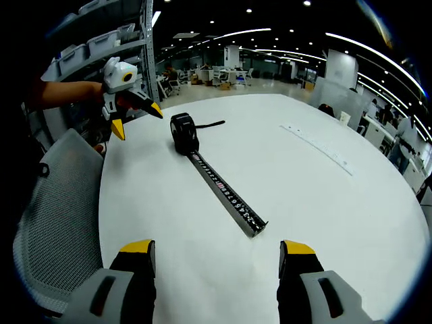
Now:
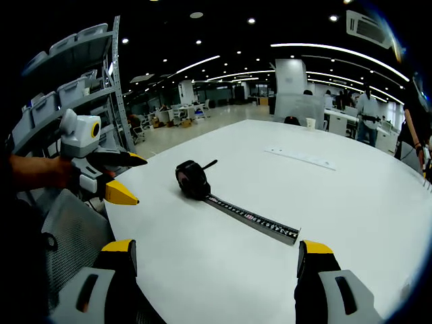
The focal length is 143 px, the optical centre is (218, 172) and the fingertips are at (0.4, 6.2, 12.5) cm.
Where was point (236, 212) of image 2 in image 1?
[210, 176]
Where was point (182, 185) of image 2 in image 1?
[174, 136]
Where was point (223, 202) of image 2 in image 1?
[204, 162]
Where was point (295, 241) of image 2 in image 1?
[256, 235]
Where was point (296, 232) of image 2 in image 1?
[262, 224]
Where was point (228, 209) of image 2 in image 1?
[204, 170]
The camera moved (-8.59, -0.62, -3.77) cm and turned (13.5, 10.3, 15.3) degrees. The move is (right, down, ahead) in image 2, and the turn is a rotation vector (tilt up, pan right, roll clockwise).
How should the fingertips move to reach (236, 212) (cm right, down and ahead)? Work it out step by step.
In image 1: (210, 176)
Lens distortion: small
Corrected for the turn = (210, 176) rotated by (-13.5, -10.3, -15.3) degrees = (189, 217)
Parallax in x = 189 − 236 = -47 px
Pixels from centre = 189 − 218 = -29 px
Depth = (focal length × move right − pixels from centre × move ahead) ÷ parallax = (143 × (-8.59) − (-29) × (-3.77)) ÷ (-47) = (-1228.37 − 109.33) ÷ (-47) = -1337.7 ÷ (-47) = 28.5 cm
Right of the camera ≈ 3.7 cm
Down from the camera ≈ 8.4 cm
From the fingertips = (right, down, depth) − fingertips = (3.7, 8.4, 28.5) − (0.4, 6.2, 12.5) = (3.3, 2.2, 16.0) cm
Between the fingers? no
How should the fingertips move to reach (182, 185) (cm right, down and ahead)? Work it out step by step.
In image 1: (174, 136)
Lens distortion: small
Corrected for the turn = (174, 136) rotated by (-13.5, -10.3, -15.3) degrees = (141, 186)
Parallax in x = 141 − 182 = -41 px
Pixels from centre = 141 − 218 = -77 px
Depth = (focal length × move right − pixels from centre × move ahead) ÷ parallax = (143 × (-8.59) − (-77) × (-3.77)) ÷ (-41) = (-1228.37 − 290.29) ÷ (-41) = -1518.66 ÷ (-41) = 37.0 cm
Right of the camera ≈ -9.5 cm
Down from the camera ≈ 3.5 cm
From the fingertips = (right, down, depth) − fingertips = (-9.5, 3.5, 37.0) − (0.4, 6.2, 12.5) = (-9.9, -2.7, 24.5) cm
Between the fingers? no
